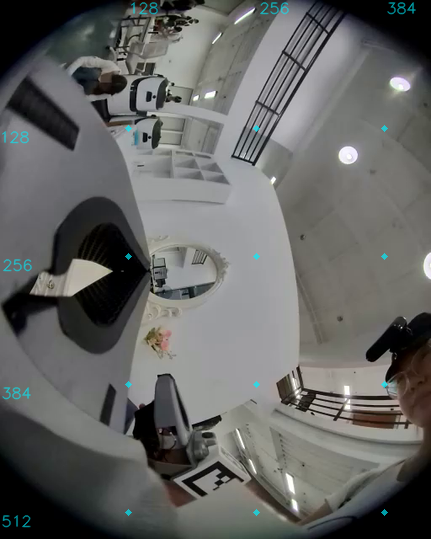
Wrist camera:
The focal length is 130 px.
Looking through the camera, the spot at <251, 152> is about 2.79 m away.
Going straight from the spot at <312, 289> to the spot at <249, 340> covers 4.66 m.
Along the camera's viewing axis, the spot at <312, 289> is 4.08 m out.
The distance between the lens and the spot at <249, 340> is 0.86 m.
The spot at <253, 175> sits 2.57 m from the camera.
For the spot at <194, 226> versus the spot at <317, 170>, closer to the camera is the spot at <194, 226>.
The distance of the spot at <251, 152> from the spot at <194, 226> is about 3.54 m.
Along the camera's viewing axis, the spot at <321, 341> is 3.76 m out.
